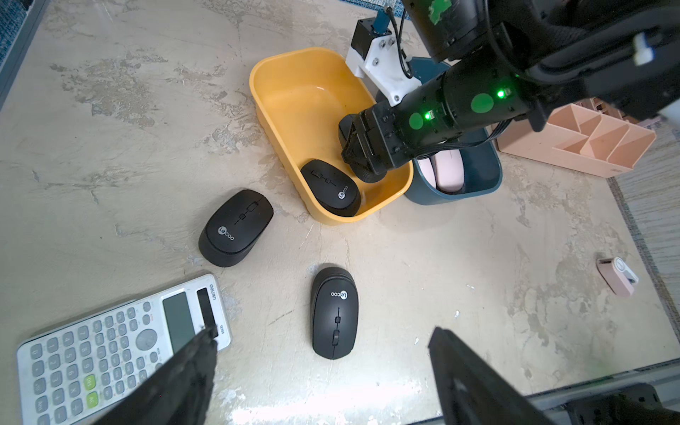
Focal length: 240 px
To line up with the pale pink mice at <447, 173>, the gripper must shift right.
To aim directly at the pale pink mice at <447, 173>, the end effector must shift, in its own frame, down.
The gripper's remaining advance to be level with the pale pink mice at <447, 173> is 311 mm.
